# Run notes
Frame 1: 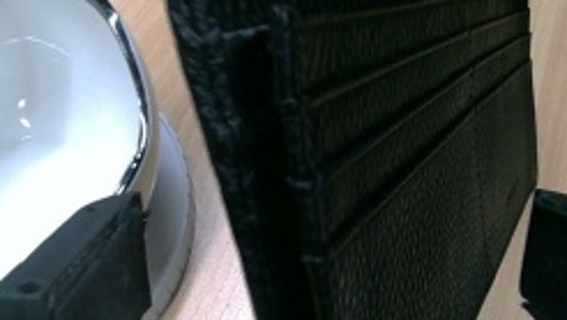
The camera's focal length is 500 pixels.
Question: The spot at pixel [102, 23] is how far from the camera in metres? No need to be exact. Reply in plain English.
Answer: The depth of the spot at pixel [102, 23] is 0.17 meters.

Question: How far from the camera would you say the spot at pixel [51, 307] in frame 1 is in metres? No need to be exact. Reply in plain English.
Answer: From where the picture was taken, the spot at pixel [51, 307] in frame 1 is about 0.07 meters away.

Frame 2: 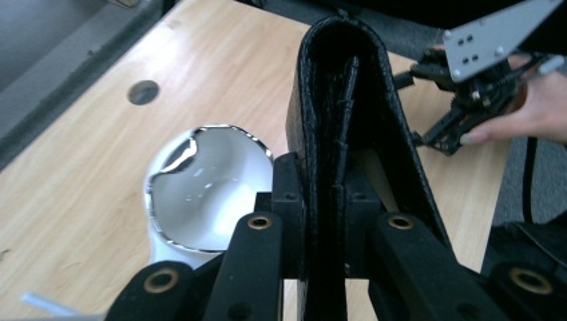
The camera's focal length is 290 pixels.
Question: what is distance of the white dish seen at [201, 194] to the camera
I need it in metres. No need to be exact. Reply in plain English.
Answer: Relative to the camera, the white dish seen at [201, 194] sits at a depth of 0.35 meters.

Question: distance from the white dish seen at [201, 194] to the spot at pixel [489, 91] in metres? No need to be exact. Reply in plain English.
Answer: The white dish seen at [201, 194] and the spot at pixel [489, 91] sit about 0.32 meters from each other.

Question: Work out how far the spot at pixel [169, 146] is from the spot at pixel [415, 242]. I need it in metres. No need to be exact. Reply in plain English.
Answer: Taking depth into account, the spot at pixel [169, 146] and the spot at pixel [415, 242] are 0.25 meters apart.

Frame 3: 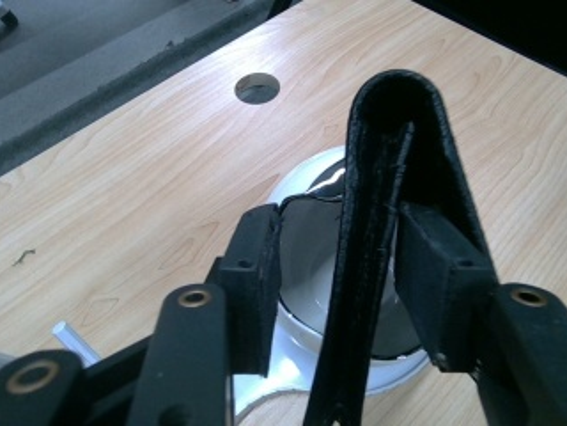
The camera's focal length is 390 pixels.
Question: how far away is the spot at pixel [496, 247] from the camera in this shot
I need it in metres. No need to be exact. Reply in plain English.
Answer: From the viewpoint of this photo, the spot at pixel [496, 247] is 0.31 meters away.

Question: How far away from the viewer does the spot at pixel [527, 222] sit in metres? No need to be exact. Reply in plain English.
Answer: Along the camera's viewing axis, the spot at pixel [527, 222] is 0.32 meters out.

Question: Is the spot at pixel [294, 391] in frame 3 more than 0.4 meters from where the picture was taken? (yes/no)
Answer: no

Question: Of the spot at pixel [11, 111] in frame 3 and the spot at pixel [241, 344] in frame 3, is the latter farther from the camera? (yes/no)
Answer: no

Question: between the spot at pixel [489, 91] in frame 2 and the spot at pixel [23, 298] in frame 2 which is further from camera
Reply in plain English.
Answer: Of the two, the spot at pixel [489, 91] in frame 2 and the spot at pixel [23, 298] in frame 2, the farther is the spot at pixel [23, 298] in frame 2.

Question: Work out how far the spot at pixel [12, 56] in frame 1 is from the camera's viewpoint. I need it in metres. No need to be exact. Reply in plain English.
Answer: The spot at pixel [12, 56] in frame 1 is at a depth of 0.21 meters.

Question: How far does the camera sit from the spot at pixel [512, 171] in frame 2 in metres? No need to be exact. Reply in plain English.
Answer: The distance from the camera to the spot at pixel [512, 171] in frame 2 comes out to 1.00 meters.

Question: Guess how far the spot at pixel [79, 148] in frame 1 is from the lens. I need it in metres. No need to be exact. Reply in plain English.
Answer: The spot at pixel [79, 148] in frame 1 appears at a camera distance of 0.22 meters.

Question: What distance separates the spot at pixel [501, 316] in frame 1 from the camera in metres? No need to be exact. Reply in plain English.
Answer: The depth of the spot at pixel [501, 316] in frame 1 is 0.21 meters.

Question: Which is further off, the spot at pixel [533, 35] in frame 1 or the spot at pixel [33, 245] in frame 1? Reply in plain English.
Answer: Of the spot at pixel [533, 35] in frame 1 and the spot at pixel [33, 245] in frame 1, the more remote from the camera is the spot at pixel [533, 35] in frame 1.

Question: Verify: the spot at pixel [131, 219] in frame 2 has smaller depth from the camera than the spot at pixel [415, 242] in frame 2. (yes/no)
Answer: no

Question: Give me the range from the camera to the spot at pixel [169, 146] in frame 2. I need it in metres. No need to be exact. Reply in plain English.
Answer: From the lens, the spot at pixel [169, 146] in frame 2 is about 0.27 meters away.

